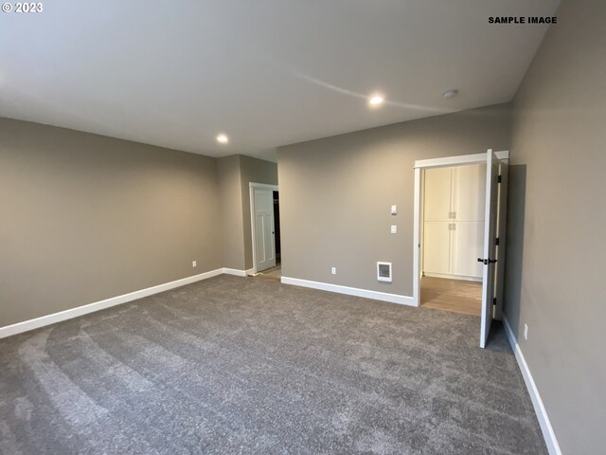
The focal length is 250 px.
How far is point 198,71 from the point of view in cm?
218

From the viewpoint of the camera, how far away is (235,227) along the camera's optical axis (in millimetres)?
5617

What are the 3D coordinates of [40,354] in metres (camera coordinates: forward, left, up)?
(2.66, 2.81, -1.35)

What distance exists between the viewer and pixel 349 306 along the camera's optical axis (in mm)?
3738

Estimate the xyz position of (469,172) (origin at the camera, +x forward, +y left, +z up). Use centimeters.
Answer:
(477, -319, 104)

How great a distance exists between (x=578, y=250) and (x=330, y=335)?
2282 millimetres

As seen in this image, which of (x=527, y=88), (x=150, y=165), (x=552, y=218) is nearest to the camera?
(x=552, y=218)

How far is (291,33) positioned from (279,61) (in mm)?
338

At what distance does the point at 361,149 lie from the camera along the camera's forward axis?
3.96 meters

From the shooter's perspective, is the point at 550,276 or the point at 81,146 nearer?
the point at 550,276

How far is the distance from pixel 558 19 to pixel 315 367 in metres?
3.10

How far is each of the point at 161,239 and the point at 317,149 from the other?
131 inches

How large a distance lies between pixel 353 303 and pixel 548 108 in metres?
3.06

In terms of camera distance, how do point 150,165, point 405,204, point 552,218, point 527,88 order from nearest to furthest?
point 552,218, point 527,88, point 405,204, point 150,165

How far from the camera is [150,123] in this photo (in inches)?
134

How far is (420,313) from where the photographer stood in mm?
3434

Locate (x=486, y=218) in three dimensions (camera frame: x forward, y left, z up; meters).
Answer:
(2.49, -1.83, 0.09)

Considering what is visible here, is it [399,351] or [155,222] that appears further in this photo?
[155,222]

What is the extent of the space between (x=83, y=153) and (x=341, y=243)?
4169 millimetres

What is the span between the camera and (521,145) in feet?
8.13

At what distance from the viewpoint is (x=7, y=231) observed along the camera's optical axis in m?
3.05

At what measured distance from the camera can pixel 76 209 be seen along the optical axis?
3617mm

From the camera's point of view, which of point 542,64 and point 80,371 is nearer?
point 542,64
